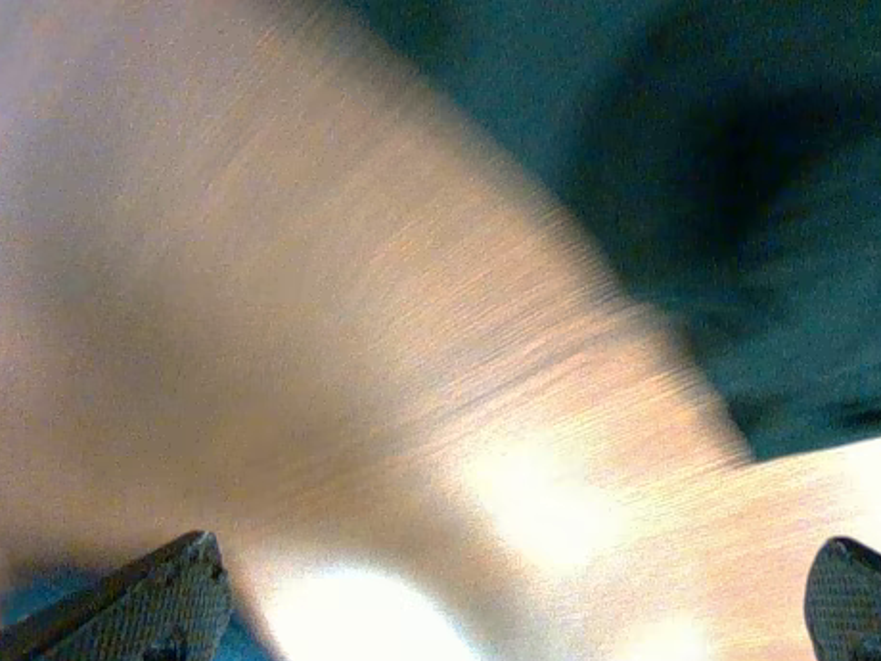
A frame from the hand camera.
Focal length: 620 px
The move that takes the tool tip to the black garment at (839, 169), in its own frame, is 12.3 cm to the right, 3.2 cm up and 17.3 cm forward.
